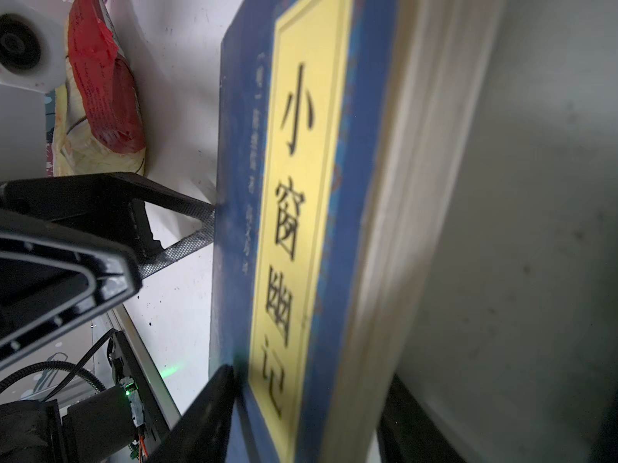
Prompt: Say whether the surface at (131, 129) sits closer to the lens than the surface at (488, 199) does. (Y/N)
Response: N

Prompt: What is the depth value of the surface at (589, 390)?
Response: roughly 0.062 meters

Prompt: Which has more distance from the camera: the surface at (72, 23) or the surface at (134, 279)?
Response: the surface at (72, 23)

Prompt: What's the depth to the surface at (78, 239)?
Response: roughly 0.085 meters

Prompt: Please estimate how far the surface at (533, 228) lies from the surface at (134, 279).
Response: roughly 0.117 meters

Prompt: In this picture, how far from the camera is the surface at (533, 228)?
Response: roughly 0.064 meters

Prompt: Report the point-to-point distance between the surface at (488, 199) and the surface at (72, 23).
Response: roughly 0.330 meters

